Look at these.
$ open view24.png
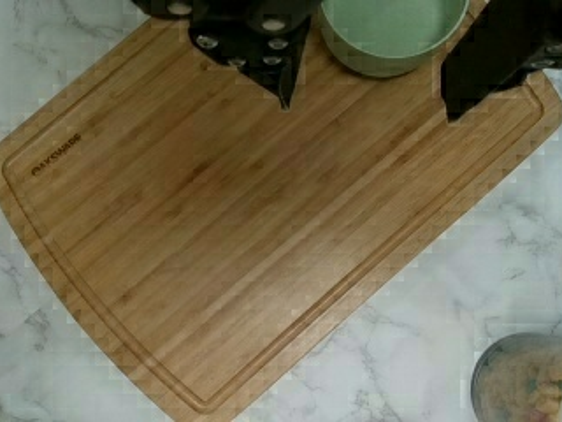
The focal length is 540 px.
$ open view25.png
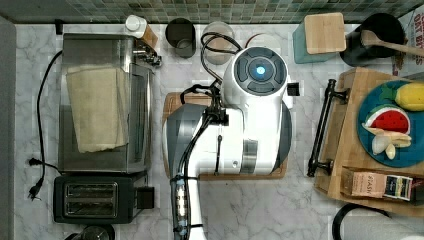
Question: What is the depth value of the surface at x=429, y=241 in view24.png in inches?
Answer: 17.6

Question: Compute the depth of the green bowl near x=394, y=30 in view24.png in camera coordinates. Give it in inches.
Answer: 17.7

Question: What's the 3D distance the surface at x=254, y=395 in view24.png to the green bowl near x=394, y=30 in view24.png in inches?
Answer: 12.4

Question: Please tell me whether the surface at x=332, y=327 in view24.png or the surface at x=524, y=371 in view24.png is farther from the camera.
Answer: surface at x=332, y=327 in view24.png

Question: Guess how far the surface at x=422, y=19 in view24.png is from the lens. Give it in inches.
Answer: 17.7

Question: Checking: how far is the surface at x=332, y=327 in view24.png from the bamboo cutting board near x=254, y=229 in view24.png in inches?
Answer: 4.0

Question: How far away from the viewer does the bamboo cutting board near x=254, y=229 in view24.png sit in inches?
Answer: 17.4

